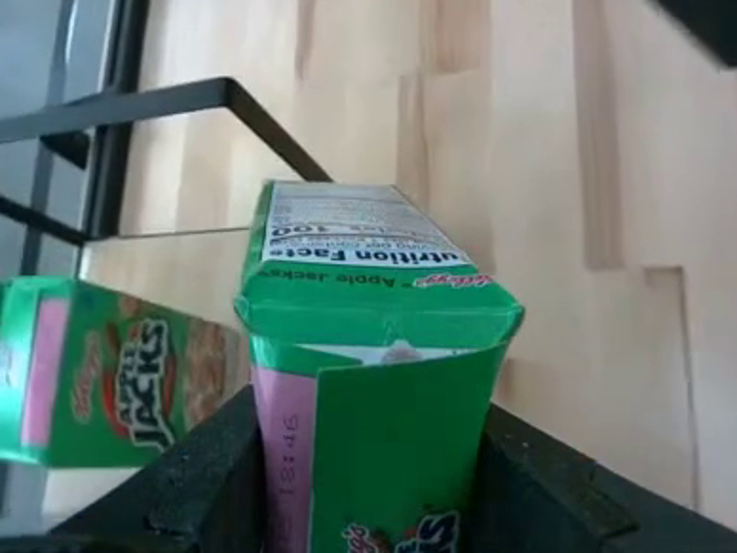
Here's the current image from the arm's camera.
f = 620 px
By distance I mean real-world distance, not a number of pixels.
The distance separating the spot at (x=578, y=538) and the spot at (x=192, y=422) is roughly 25.1 centimeters.
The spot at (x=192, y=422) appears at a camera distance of 28.7 centimeters.
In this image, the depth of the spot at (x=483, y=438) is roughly 8.5 centimeters.
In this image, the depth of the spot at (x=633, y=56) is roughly 34.3 centimeters.
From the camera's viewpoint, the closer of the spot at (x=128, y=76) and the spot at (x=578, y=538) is the spot at (x=578, y=538).
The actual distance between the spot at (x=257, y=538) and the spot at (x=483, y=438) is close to 3.5 centimeters.
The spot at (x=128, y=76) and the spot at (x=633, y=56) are 34.5 centimeters apart.
